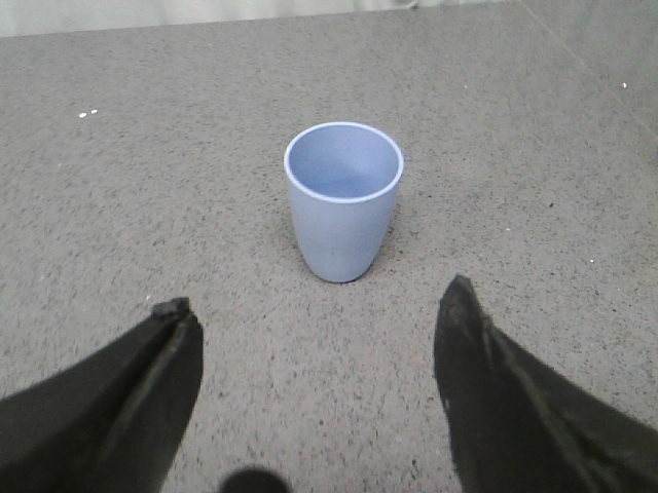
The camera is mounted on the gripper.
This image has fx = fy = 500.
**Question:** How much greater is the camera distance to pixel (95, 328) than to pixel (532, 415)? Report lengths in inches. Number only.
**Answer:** 11.2

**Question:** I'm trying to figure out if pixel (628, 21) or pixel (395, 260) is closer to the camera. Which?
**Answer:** pixel (395, 260)

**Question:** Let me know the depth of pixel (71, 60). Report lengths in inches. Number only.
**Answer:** 23.5

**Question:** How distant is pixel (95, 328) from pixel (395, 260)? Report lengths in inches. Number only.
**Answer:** 9.0

